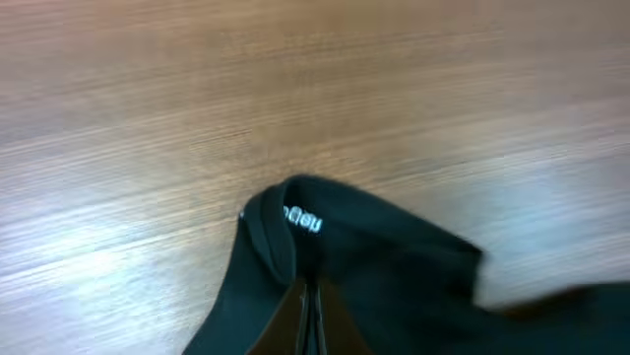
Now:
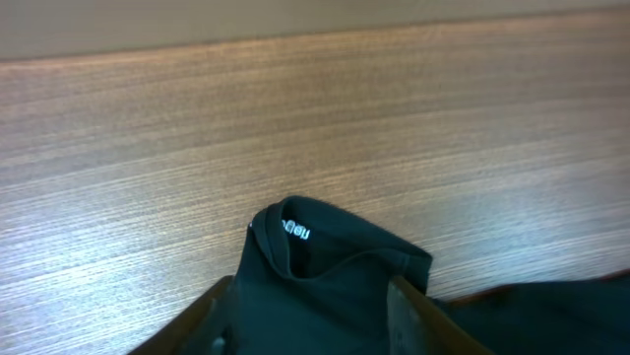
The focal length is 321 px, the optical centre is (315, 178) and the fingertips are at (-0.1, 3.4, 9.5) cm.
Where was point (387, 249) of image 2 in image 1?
[425, 244]
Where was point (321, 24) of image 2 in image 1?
out of view
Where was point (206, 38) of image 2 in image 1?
out of view
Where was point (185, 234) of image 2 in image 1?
[152, 228]
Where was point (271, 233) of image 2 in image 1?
[269, 225]
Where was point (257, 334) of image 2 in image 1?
out of view
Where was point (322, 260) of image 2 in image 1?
[339, 261]
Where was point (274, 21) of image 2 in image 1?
out of view
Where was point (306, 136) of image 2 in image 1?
[314, 95]
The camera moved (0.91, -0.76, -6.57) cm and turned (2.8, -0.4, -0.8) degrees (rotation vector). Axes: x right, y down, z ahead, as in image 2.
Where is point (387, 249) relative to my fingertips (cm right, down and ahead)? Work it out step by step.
Match in image 1: (425, 244)
Lens distortion: small
Without the rotation = (425, 244) rotated by (-2.8, 0.4, 0.8) degrees = (428, 262)
Parallax in x = 428 - 387 = 41 px
Pixels from centre = 428 - 315 = 113 px
Depth = (focal length * move right - pixels from centre * move ahead) / parallax = (321 * 0.91 - 113 * (-6.57)) / 41 = (292.11 - (-742.41)) / 41 = 1034.52 / 41 = 25.2 cm
Right of the camera = (x - centre x) * depth / focal length = (387 - 315) * 25.2 / 321 = 5.7 cm
Down from the camera = (y - centre y) * depth / focal length = (249 - 178) * 25.2 / 321 = 5.6 cm
Offset = (right, down, depth) - fingertips = (5.7, 5.6, 25.2) - (-0.1, 3.4, 9.5) = (5.8, 2.2, 15.7) cm
Between the fingers? no
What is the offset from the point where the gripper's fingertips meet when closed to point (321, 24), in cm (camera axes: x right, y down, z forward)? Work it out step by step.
Match in image 1: out of view, so can't triangulate
Estimated depth ~ 29.3 cm
Right of the camera ~ 0.5 cm
Down from the camera ~ -14.2 cm
Offset = (right, down, depth) - fingertips = (0.5, -14.2, 29.3) - (-0.1, 3.4, 9.5) = (0.6, -17.6, 19.8) cm
Between the fingers? no
